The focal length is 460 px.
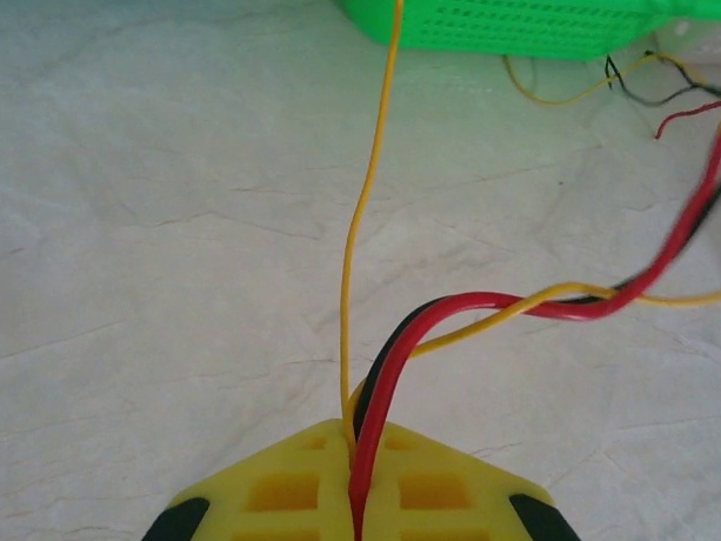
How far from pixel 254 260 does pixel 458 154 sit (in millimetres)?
143

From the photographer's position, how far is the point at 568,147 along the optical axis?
313 millimetres

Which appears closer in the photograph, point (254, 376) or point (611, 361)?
point (254, 376)

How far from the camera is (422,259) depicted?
0.892 ft

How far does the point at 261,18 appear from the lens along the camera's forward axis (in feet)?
0.908

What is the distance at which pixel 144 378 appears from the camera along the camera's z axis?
223 mm

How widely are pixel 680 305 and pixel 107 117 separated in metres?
0.373

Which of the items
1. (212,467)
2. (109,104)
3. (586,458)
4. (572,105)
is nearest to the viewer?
(212,467)

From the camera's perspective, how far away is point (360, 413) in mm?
81

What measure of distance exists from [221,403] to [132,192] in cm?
11.9

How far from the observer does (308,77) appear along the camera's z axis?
27.7 cm

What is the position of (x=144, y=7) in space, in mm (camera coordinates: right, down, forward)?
(-124, -150, 260)

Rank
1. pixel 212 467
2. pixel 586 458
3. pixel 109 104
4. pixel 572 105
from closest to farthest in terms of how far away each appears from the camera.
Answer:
pixel 212 467 → pixel 109 104 → pixel 586 458 → pixel 572 105

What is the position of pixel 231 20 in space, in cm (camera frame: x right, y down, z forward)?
(-7.7, -14.8, 27.1)

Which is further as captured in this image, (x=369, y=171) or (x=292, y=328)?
(x=369, y=171)

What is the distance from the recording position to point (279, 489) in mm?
71

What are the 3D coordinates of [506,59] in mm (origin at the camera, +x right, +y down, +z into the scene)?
(99, -144, 315)

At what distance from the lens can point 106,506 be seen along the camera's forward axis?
0.687ft

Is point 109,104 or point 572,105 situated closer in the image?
point 109,104

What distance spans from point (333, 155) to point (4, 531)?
241mm

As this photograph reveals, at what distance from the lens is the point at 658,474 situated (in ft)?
0.926

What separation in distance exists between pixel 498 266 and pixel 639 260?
10.7 cm

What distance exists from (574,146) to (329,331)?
210mm
